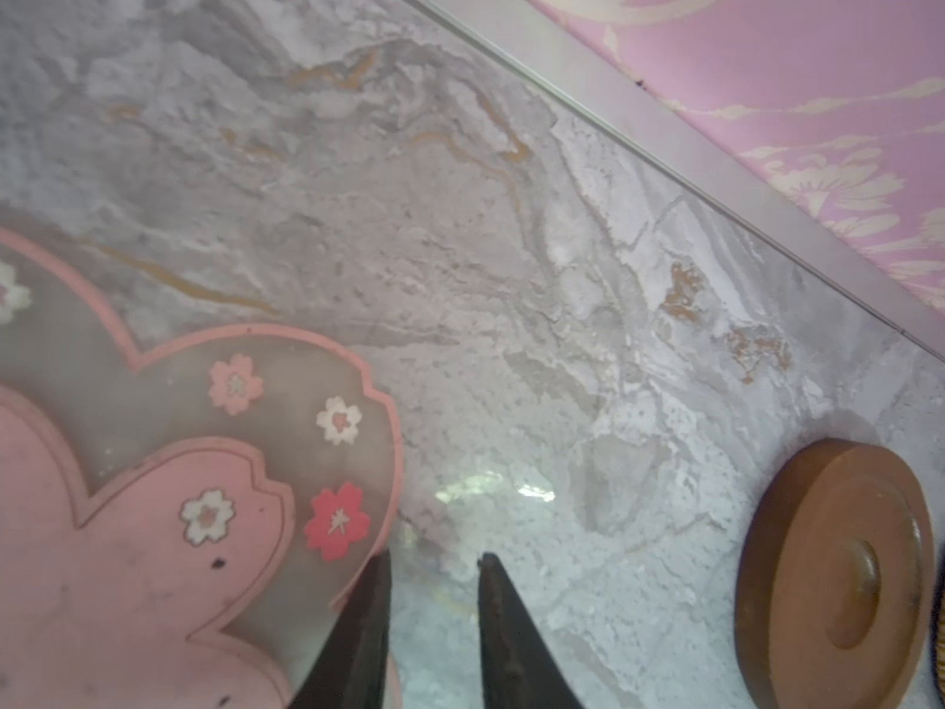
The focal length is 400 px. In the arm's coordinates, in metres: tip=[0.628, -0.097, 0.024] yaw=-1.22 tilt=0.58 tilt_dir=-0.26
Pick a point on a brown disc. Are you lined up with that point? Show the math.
Brown disc: pixel (838, 557)
Spot straight below the gripper: (421, 562)
Error right in the image ≈ 0.169 m
Error up in the image ≈ -0.026 m
Image right, in the arm's axes = (cos(yaw), sin(yaw)) = (cos(-1.22), sin(-1.22)) = (0.344, -0.939)
Image up, in the arm's axes = (-sin(yaw), cos(yaw)) = (0.939, 0.344)
Move = error right * image right + error up * image up = 0.169 * (0.344, -0.939) + (-0.026) * (0.939, 0.344) = (0.034, -0.168) m
Goal = tip + move = (0.628, -0.097) + (0.034, -0.168) = (0.662, -0.265) m
Length of the move = sqrt(0.034^2 + (-0.168)^2) = 0.171 m
Lined up (within 0.02 m)? 0.171 >= 0.02, so no
